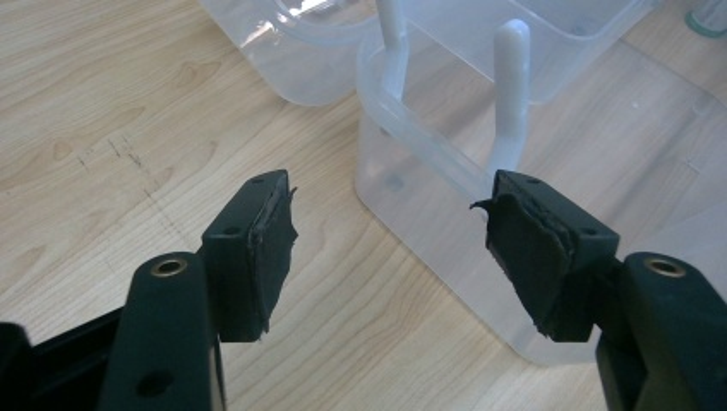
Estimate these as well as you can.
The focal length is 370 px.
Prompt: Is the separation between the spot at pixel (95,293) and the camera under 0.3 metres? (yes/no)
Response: yes

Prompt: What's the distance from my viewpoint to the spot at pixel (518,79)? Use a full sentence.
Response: The spot at pixel (518,79) has a depth from the camera of 0.118 metres.

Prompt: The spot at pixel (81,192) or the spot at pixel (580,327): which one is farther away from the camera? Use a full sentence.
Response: Of the spot at pixel (81,192) and the spot at pixel (580,327), the more distant from the viewpoint is the spot at pixel (81,192).

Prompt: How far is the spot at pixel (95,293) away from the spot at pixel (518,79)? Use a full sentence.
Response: distance from the spot at pixel (95,293) to the spot at pixel (518,79) is roughly 0.234 metres

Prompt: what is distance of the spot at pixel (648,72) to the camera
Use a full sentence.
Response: In this image, the depth of the spot at pixel (648,72) is roughly 0.330 metres.

